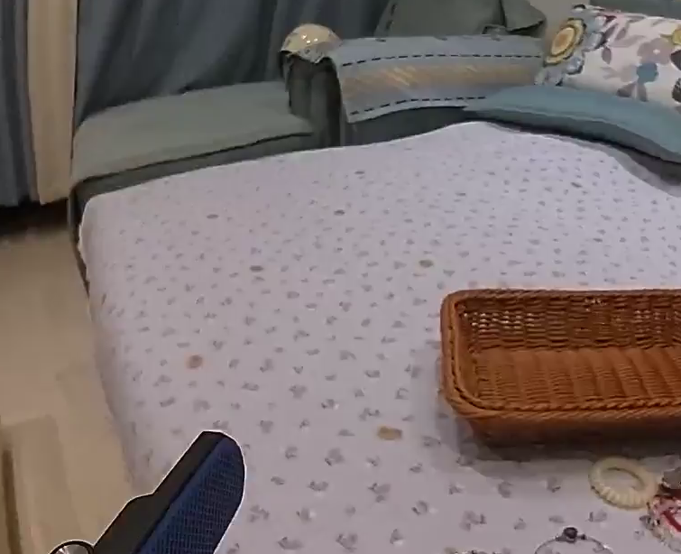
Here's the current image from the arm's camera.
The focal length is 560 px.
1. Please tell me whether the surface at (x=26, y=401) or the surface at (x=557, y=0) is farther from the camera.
Of the surface at (x=26, y=401) and the surface at (x=557, y=0), the one with the larger depth is the surface at (x=557, y=0).
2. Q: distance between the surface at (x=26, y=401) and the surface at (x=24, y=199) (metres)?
A straight line from the surface at (x=26, y=401) to the surface at (x=24, y=199) would be 1.15m long.
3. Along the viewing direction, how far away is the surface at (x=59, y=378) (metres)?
Seen from the camera, the surface at (x=59, y=378) lies at a depth of 1.43m.
